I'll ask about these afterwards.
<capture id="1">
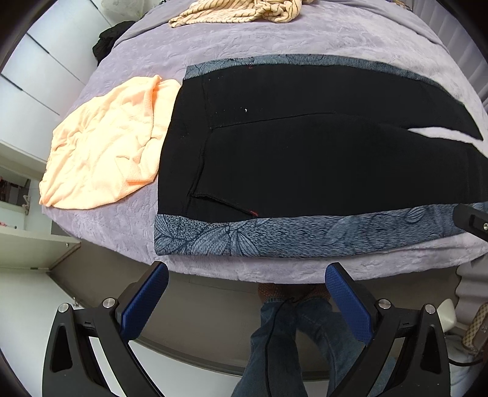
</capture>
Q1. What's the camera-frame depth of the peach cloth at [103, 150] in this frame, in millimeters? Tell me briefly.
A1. Estimated at 278 millimetres.

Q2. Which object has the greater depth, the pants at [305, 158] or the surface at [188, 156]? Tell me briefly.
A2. The surface at [188, 156] is more distant.

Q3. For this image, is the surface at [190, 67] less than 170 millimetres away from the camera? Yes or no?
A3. no

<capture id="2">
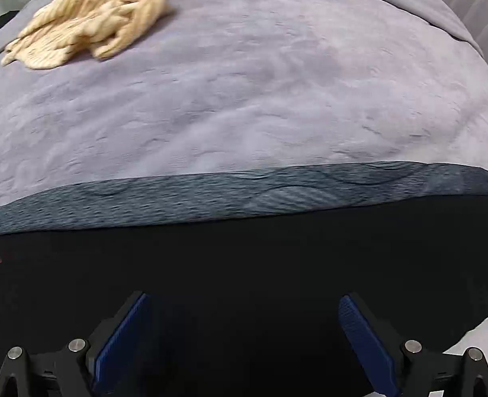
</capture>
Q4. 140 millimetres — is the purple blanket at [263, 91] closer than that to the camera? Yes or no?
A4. no

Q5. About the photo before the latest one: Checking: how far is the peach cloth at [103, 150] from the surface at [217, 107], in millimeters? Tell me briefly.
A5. It's about 238 millimetres.

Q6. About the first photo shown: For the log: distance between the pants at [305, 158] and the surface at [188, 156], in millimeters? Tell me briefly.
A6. ~153 millimetres

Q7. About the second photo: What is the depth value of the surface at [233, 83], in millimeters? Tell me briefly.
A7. Around 243 millimetres.

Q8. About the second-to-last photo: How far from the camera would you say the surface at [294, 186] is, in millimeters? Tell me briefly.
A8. 207 millimetres or so.

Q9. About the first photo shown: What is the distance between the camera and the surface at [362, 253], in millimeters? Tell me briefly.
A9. 184 millimetres, roughly.

